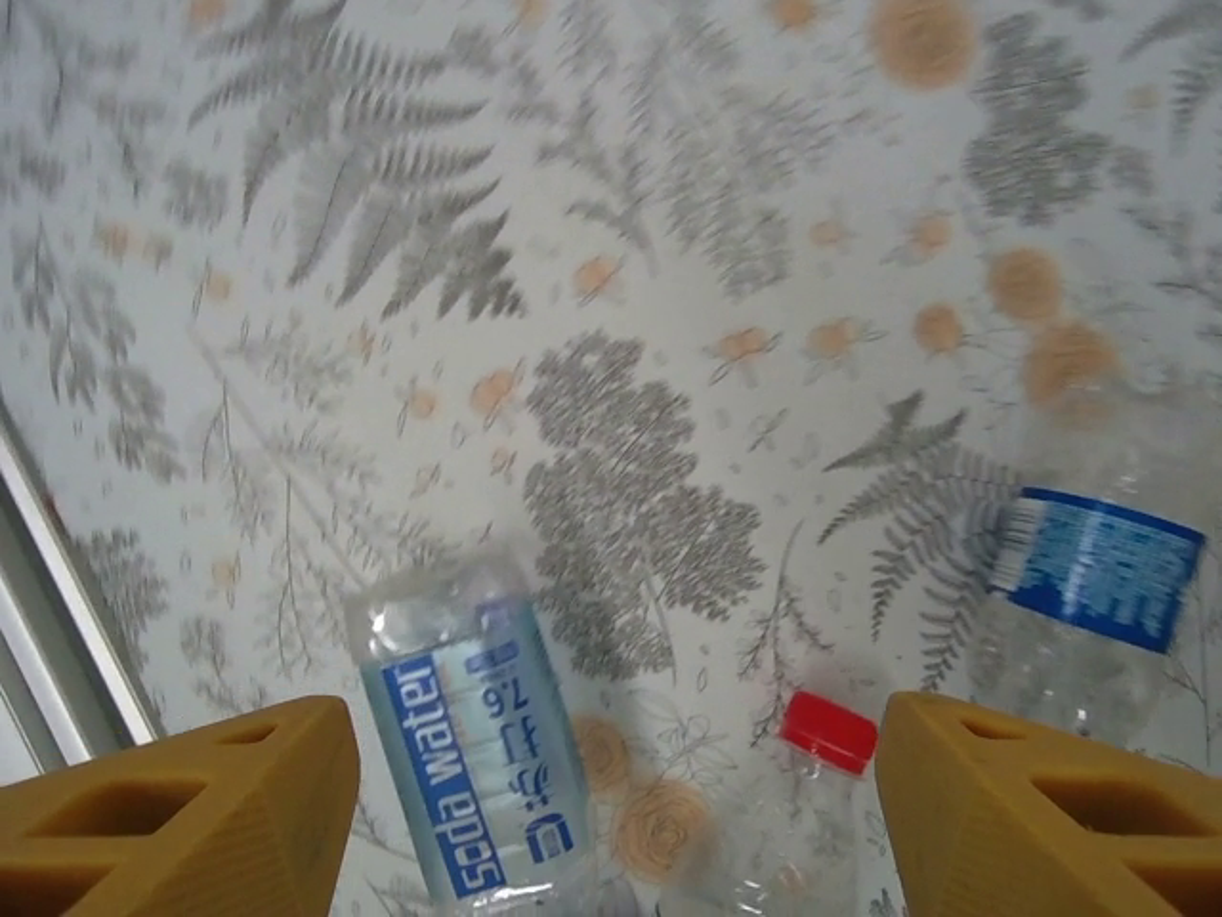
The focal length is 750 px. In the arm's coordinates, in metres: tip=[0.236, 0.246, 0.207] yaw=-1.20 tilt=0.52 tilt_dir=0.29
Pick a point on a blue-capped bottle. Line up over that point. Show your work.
Blue-capped bottle: at (1110, 520)
Where the gripper would land: (593, 576)
Error right in the image ≈ 0.165 m
Error up in the image ≈ 0.022 m
Image right, in the arm's axes = (cos(yaw), sin(yaw)) = (cos(-1.20), sin(-1.20)) = (0.362, -0.932)
Image up, in the arm's axes = (-sin(yaw), cos(yaw)) = (0.932, 0.362)
Move = error right · image right + error up · image up = 0.165 · (0.362, -0.932) + 0.022 · (0.932, 0.362) = (0.080, -0.146) m
Target = tip + move = (0.236, 0.246) + (0.080, -0.146) = (0.316, 0.100) m
Length of the move = √(0.080² + (-0.146)²) = 0.166 m
Lined up before moving (within 0.02 m)? 0.166 ≥ 0.02, so no
